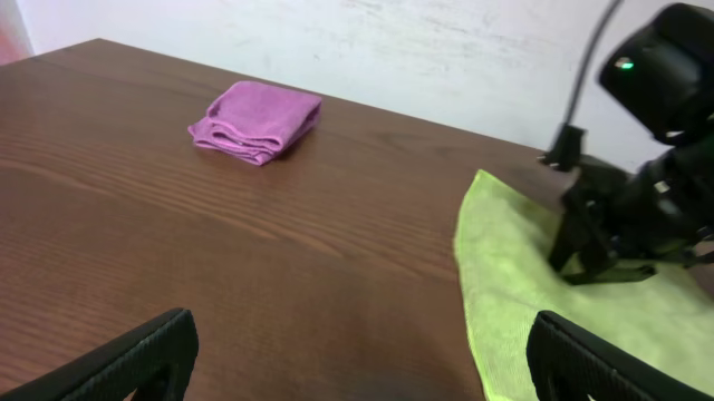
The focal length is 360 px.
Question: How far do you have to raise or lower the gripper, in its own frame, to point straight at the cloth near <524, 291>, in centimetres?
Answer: It's 14.2 centimetres down in the gripper's frame.

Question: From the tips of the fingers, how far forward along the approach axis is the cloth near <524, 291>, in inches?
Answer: Around 7.3 inches forward.

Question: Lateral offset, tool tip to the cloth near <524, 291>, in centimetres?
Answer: For the cloth near <524, 291>: 14.8 centimetres right.

